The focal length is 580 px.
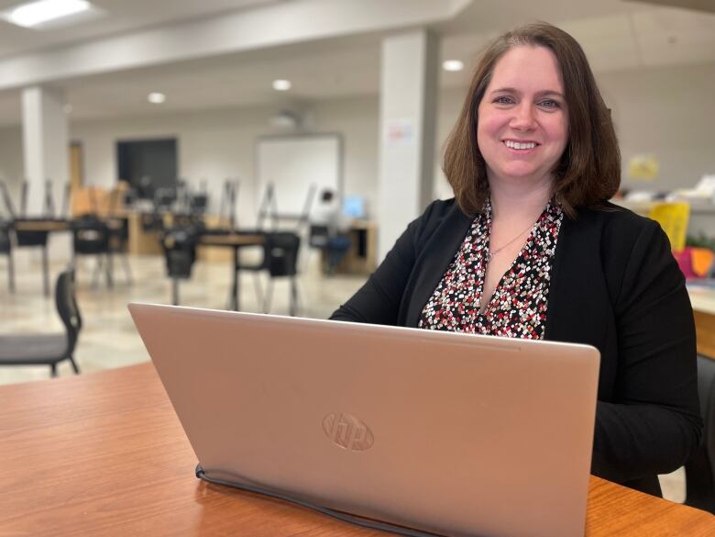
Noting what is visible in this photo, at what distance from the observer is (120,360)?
149 inches

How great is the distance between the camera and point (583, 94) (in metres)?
0.96

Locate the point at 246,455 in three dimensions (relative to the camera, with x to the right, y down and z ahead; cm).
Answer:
(-13, 22, 69)

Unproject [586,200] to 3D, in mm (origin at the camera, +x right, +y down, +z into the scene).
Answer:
(398, -118, 1003)

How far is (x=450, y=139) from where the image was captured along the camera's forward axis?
119 centimetres

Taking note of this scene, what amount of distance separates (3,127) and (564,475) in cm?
1771

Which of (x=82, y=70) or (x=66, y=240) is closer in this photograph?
(x=82, y=70)

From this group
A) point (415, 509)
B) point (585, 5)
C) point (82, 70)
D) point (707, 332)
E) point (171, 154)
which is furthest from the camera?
point (171, 154)

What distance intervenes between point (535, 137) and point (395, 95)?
14.0 feet

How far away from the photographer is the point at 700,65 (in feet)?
22.4

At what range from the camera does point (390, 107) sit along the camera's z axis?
5074mm

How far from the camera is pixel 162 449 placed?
0.84 m

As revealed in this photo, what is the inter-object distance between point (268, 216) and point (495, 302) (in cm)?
1056

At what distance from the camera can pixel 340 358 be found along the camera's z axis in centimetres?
55

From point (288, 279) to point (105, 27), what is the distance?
366 cm

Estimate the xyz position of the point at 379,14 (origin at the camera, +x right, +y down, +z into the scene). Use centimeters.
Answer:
(18, -214, 485)

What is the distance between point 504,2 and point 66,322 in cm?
365

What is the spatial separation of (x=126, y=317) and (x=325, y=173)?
18.6 ft

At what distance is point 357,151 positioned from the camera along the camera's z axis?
390 inches

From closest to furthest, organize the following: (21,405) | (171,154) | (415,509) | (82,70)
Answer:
(415,509) → (21,405) → (82,70) → (171,154)

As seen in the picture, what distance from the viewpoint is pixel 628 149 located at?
7.33 metres

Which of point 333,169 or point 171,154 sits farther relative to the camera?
point 171,154

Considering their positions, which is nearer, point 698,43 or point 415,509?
point 415,509
